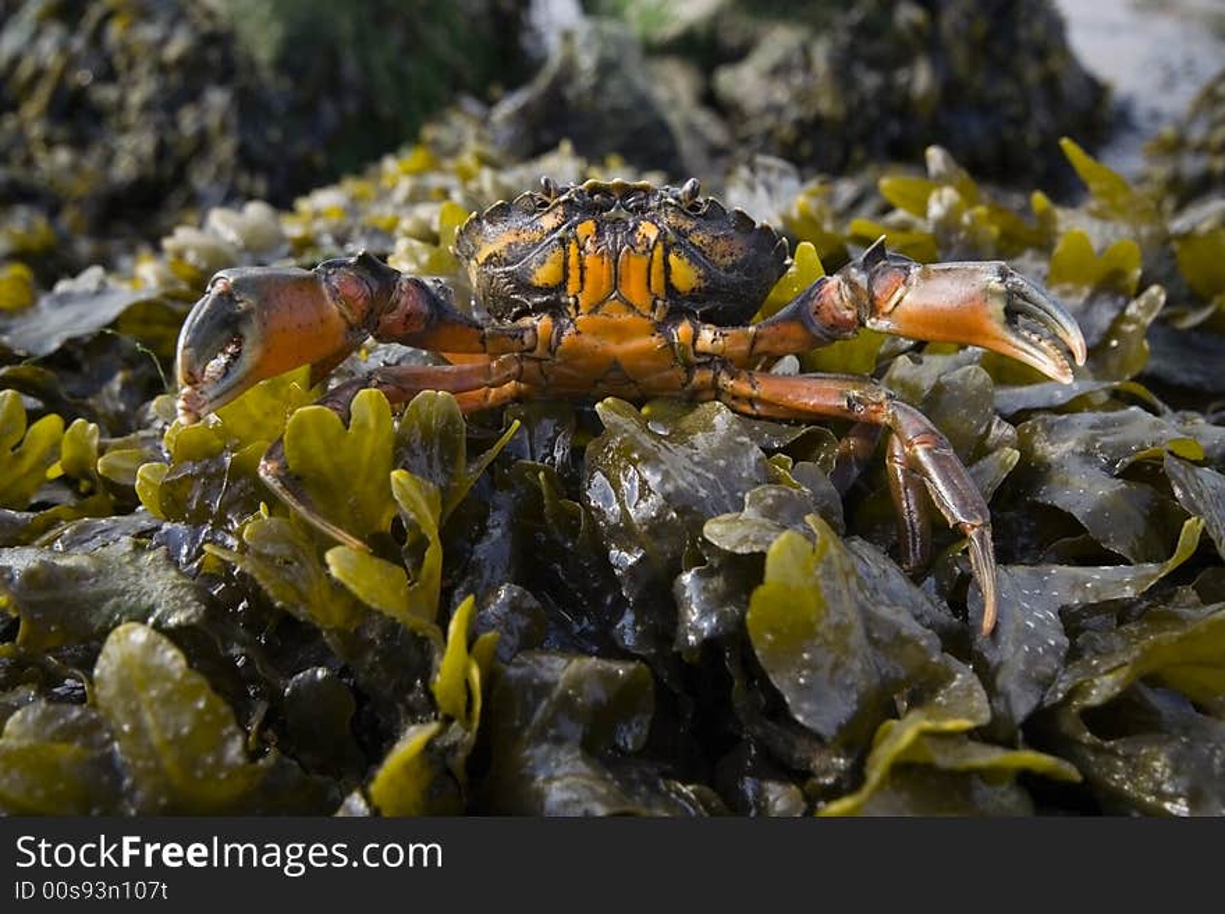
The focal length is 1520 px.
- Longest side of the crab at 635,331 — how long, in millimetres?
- 155mm
